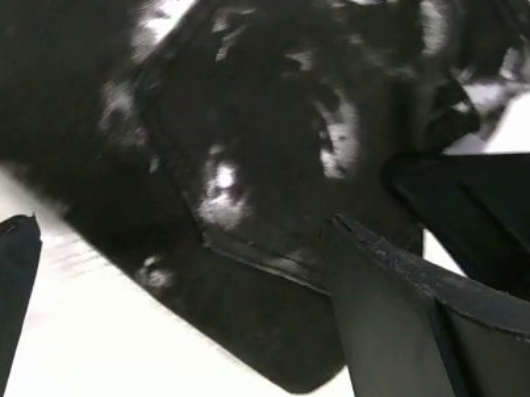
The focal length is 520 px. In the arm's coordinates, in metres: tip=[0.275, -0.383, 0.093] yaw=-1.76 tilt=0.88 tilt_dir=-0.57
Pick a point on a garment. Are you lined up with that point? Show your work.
Garment: at (193, 42)
Going straight down, the gripper lands at: (113, 196)
Error right in the picture ≈ 0.034 m
Error up in the picture ≈ 0.065 m
Picture right, in the arm's axes = (cos(yaw), sin(yaw)) = (cos(-1.76), sin(-1.76)) = (-0.188, -0.982)
Picture up, in the arm's axes = (-sin(yaw), cos(yaw)) = (0.982, -0.188)
Move = error right × picture right + error up × picture up = 0.034 × (-0.188, -0.982) + 0.065 × (0.982, -0.188) = (0.057, -0.046) m
Target = tip + move = (0.275, -0.383) + (0.057, -0.046) = (0.332, -0.429) m
Distance to move = √(0.057² + (-0.046)²) = 0.073 m
Lined up (within 0.02 m)? 0.073 ≥ 0.02, so no
